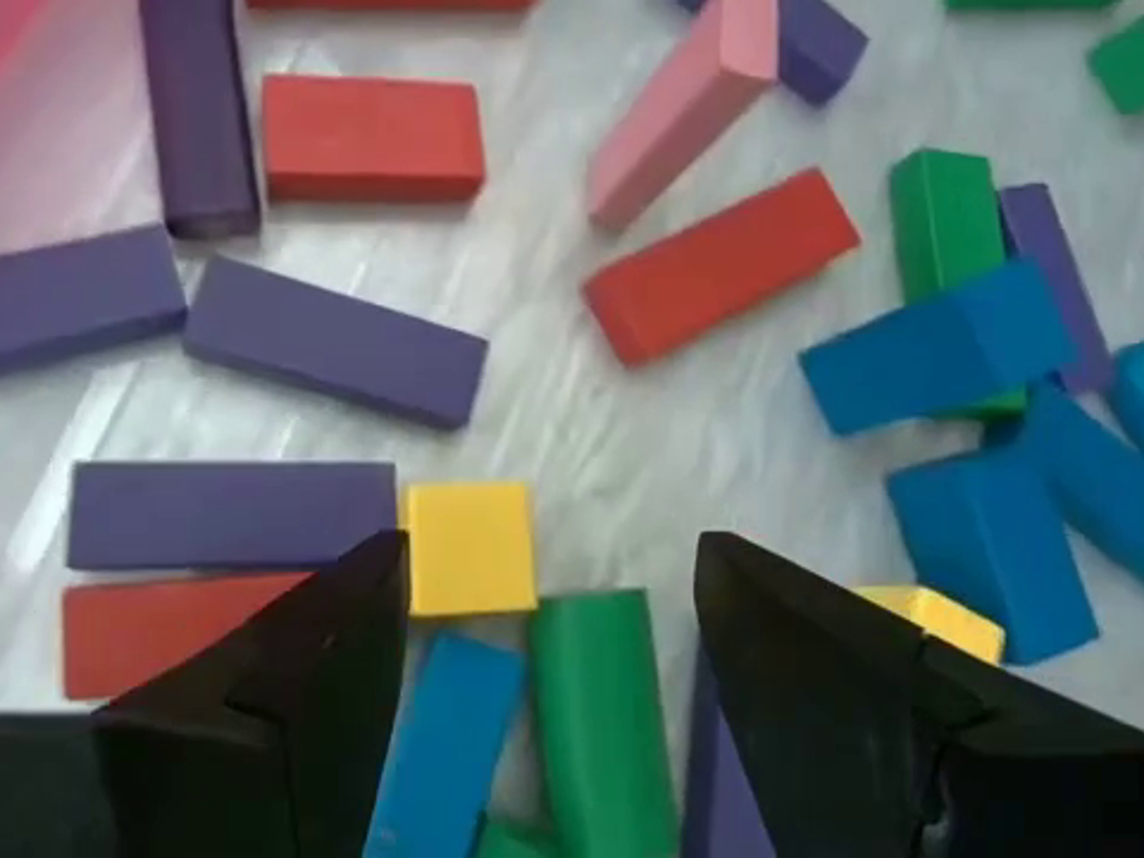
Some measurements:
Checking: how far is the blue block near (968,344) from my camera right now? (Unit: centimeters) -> The camera is 19.5 cm from the blue block near (968,344).
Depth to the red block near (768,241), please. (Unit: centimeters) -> I'd say 23.5 cm.
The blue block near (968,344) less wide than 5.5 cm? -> Yes.
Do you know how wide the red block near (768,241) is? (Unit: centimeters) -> Roughly 3.0 cm.
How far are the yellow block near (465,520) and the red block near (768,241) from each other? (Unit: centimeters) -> I'd say 13.4 cm.
